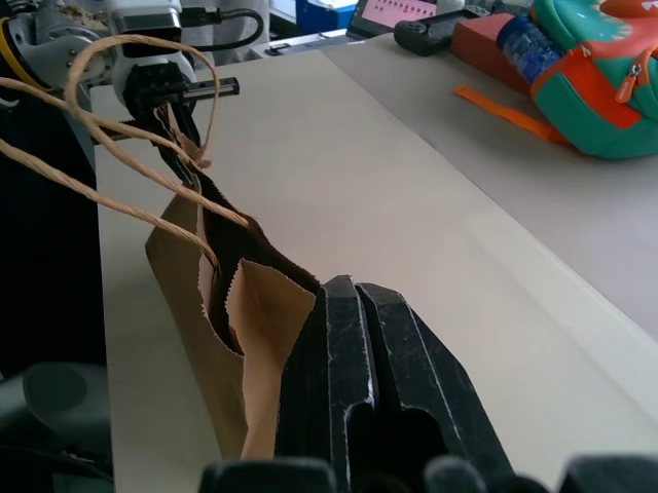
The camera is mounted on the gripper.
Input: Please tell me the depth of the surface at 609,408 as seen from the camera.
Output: Roughly 0.262 m.
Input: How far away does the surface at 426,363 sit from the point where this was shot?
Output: The surface at 426,363 sits about 0.065 m away.
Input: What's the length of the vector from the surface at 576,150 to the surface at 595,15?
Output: They're about 0.161 m apart.
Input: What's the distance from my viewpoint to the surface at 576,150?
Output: Estimated at 0.467 m.
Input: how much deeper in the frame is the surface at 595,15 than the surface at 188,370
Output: 0.183 m behind.
